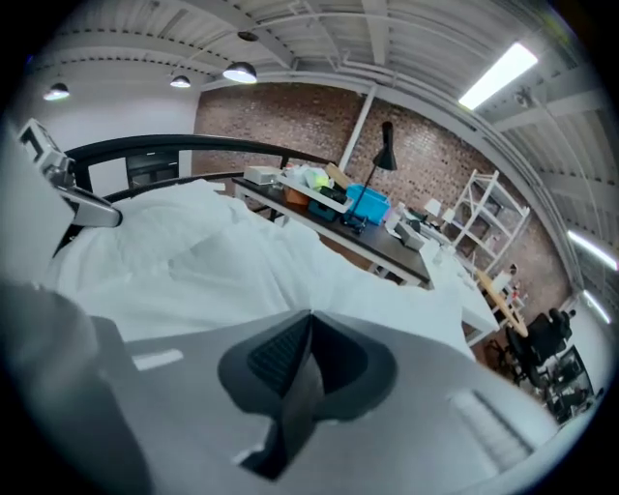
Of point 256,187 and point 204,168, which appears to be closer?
point 256,187

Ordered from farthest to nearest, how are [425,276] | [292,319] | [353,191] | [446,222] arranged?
1. [446,222]
2. [353,191]
3. [425,276]
4. [292,319]

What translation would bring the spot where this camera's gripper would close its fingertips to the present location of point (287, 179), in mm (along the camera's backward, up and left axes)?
(-550, 348, 103)

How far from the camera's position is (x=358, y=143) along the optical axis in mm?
2232

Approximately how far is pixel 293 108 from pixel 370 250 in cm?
334.6

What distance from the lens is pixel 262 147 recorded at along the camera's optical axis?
93.2cm

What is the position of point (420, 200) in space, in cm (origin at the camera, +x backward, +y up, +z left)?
(-214.4, 71.0, -190.1)

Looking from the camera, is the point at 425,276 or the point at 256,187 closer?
the point at 425,276

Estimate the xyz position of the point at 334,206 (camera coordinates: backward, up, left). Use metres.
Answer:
(-0.620, 0.152, -0.101)

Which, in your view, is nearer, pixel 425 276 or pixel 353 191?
pixel 425 276

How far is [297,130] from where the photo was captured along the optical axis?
2.55 meters

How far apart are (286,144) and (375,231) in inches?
116.07

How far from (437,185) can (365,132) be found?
5.048 feet

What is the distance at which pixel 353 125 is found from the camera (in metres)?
2.13

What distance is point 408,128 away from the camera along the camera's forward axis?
70.11 inches

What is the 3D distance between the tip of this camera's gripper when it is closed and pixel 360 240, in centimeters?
56.7

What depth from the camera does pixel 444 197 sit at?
6.343 feet

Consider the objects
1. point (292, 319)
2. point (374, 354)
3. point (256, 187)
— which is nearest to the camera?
point (374, 354)

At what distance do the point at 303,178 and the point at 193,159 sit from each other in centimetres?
631.0

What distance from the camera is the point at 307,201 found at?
73.3 centimetres

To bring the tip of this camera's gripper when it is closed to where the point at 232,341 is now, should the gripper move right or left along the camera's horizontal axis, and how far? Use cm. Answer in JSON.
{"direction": "left", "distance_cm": 2.8}

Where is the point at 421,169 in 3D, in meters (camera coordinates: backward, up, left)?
(-1.960, 1.206, -1.851)

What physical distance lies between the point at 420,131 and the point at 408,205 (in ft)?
4.24

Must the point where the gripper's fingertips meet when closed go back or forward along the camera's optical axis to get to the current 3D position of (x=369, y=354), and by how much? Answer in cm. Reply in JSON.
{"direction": "back", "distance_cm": 5.9}

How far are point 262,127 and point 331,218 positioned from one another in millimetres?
3542

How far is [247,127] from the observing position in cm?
293.9

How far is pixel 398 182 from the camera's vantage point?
86.55 inches
